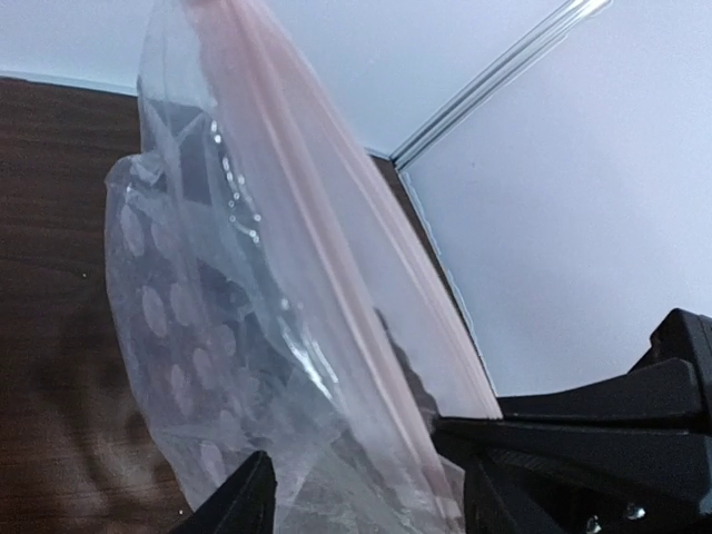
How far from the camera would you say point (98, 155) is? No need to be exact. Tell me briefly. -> Approximately 29 cm.
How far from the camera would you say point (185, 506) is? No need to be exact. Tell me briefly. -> Approximately 21 cm.
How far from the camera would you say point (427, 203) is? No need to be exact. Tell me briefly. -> Approximately 68 cm.
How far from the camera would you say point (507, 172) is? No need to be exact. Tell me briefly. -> Approximately 57 cm.
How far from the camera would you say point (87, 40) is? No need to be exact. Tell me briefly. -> Approximately 27 cm.
